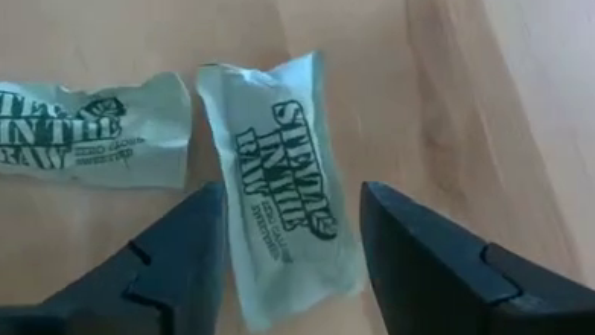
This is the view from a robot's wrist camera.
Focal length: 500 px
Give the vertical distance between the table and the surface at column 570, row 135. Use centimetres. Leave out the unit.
0.0

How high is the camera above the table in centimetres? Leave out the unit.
11.6

